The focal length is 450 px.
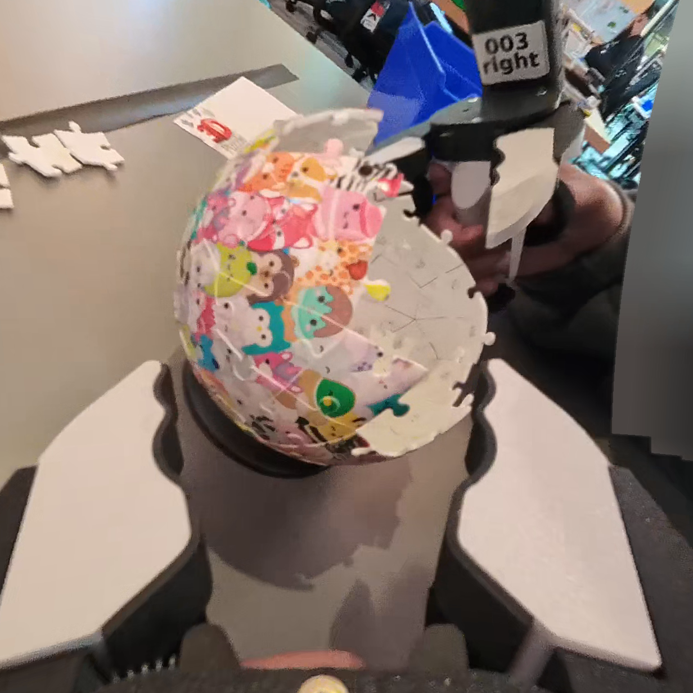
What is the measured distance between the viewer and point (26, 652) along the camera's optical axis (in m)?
0.052

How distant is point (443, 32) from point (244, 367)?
1.900 feet

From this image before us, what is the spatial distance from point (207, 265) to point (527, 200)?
0.140 metres

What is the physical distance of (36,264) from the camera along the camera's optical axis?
0.655ft

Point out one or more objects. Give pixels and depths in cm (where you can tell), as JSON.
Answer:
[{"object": "blue bin", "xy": [427, 79], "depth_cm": 42.4}, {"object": "black ring stand", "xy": [233, 448]}, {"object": "puzzle ball", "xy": [303, 295], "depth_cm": 12.0}, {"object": "small card", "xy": [233, 117], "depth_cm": 38.7}]

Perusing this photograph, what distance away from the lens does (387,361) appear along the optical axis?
12.4 centimetres

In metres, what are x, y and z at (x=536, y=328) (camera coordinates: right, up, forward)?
(0.161, 0.012, 0.398)

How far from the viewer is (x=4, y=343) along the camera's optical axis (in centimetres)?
17.0

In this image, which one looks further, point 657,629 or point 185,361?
point 185,361

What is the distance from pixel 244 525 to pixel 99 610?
4.85 inches

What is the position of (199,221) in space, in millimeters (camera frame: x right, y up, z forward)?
(-45, 37, 141)

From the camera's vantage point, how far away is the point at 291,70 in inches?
20.68

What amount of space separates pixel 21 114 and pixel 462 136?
0.244 metres

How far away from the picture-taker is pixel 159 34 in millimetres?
406

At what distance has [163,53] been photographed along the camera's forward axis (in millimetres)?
390

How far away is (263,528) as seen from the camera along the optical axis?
17.8cm
